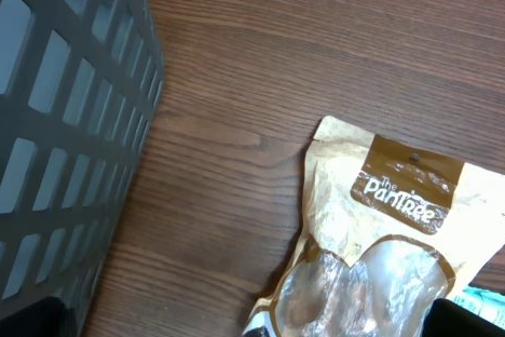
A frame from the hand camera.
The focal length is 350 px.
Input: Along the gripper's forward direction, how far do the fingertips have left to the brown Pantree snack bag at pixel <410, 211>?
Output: 0.159 m ahead.
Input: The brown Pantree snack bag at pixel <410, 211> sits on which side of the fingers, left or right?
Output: Right, that's it.
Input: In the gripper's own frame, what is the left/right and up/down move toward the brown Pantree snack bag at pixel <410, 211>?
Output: Move the gripper 0.130 m right and 0.054 m down.
